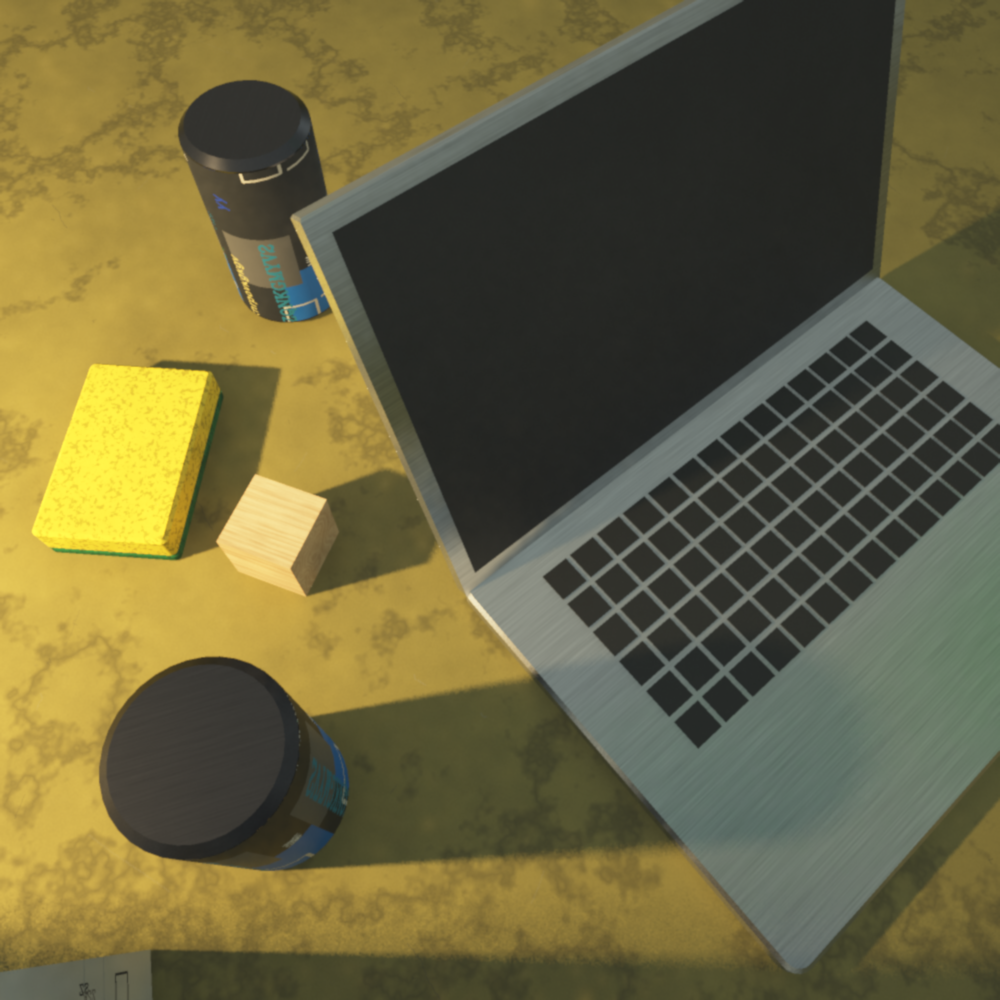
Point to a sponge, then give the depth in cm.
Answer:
[131, 463], 42.4 cm

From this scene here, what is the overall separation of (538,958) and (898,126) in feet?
1.96

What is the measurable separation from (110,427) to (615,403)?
27.0 centimetres

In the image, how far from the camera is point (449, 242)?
0.31 metres

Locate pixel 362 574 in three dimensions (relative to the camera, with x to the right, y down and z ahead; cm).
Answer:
(-7.3, 3.9, 42.6)

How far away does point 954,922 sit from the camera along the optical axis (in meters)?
0.36

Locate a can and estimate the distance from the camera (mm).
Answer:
(221,769), 265 mm

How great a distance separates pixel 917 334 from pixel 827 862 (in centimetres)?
31.2

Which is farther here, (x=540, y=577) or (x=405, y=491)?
(x=405, y=491)

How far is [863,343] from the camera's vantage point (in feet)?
1.59

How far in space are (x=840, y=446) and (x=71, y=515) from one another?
41.3cm

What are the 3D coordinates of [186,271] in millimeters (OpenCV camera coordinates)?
(-200, -146, 515)

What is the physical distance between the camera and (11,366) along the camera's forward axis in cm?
48.0

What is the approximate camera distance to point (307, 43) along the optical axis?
617mm

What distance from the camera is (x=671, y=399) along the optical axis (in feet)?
1.43

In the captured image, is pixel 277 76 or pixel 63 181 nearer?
pixel 63 181

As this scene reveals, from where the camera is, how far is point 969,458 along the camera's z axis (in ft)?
1.48

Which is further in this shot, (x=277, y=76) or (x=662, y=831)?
(x=277, y=76)

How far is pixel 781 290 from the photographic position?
0.45 m
